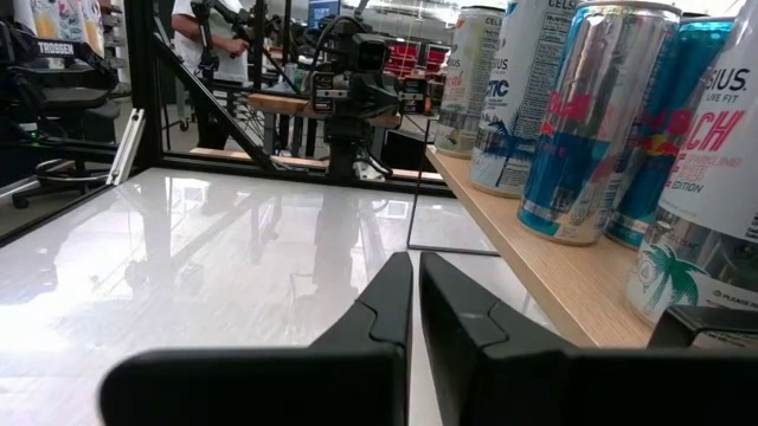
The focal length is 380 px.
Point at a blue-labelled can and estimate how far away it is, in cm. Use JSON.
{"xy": [704, 31], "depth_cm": 20.7}
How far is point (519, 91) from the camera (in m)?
0.29
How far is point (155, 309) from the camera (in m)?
0.34
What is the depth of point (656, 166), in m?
0.23
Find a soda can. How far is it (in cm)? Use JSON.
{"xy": [622, 33], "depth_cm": 20.2}
